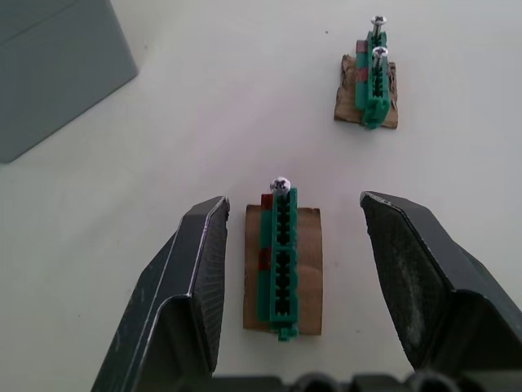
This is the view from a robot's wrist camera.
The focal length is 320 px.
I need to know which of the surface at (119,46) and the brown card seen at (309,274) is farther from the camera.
surface at (119,46)

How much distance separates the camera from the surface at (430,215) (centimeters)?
7.6

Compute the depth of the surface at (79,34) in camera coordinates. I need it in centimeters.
12.3

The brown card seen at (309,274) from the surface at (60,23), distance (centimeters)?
12.8

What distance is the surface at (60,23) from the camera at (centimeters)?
11.6

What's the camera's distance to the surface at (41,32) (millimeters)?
113

